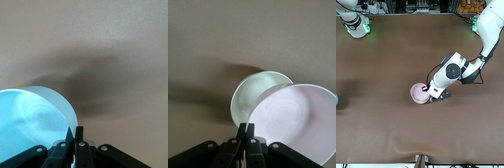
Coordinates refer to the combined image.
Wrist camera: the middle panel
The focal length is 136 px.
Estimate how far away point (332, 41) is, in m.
0.268
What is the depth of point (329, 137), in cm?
16.2
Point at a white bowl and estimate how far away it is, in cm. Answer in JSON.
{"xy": [251, 91], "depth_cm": 24.5}
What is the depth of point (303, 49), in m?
0.258
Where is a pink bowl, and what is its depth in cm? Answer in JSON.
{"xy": [300, 122], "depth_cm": 18.9}
